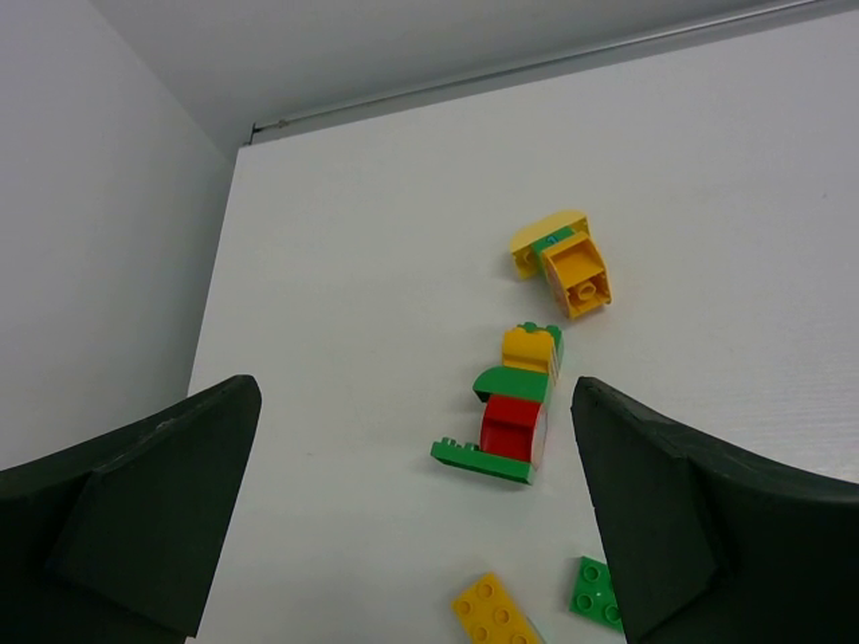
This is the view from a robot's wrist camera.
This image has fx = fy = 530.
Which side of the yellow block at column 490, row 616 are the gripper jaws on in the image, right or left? left
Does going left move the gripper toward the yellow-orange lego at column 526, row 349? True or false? false
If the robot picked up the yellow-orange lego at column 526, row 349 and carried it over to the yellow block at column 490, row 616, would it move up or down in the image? down
